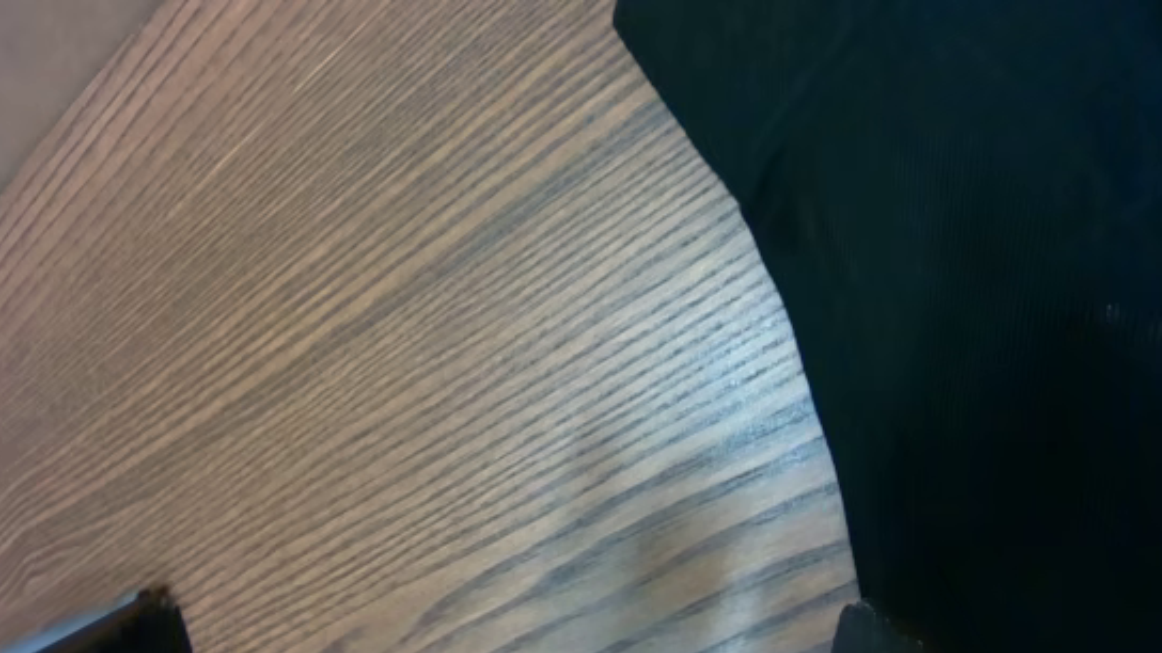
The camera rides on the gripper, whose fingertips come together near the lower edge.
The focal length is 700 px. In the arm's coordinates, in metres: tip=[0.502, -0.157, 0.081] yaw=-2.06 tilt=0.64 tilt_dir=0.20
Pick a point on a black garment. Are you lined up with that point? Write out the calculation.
Black garment: at (945, 139)
Where the gripper would land if lowered vertically: (662, 536)
Error right in the picture ≈ 0.063 m
Error up in the picture ≈ 0.089 m
Picture right, in the arm's axes = (cos(yaw), sin(yaw)) = (cos(-2.06), sin(-2.06)) = (-0.470, -0.883)
Picture up, in the arm's axes = (-sin(yaw), cos(yaw)) = (0.883, -0.470)
Move = error right · picture right + error up · picture up = 0.063 · (-0.470, -0.883) + 0.089 · (0.883, -0.470) = (0.049, -0.097) m
New position = tip + move = (0.502, -0.157) + (0.049, -0.097) = (0.551, -0.254) m
Length of the move = √(0.049² + (-0.097)²) = 0.109 m
Lined up (within 0.02 m)? 0.109 ≥ 0.02, so no
